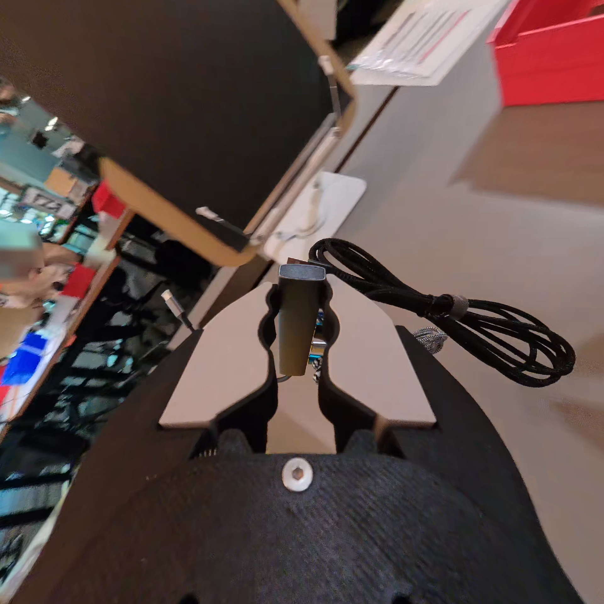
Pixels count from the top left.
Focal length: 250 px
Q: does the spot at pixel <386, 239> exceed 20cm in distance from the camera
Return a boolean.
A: True
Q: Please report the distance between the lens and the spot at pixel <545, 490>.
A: 23.2cm
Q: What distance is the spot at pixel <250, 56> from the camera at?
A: 33.1cm
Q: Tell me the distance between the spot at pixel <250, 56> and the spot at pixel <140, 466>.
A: 45.1cm
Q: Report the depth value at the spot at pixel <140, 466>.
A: 5.5cm
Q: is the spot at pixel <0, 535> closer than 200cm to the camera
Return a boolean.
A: False
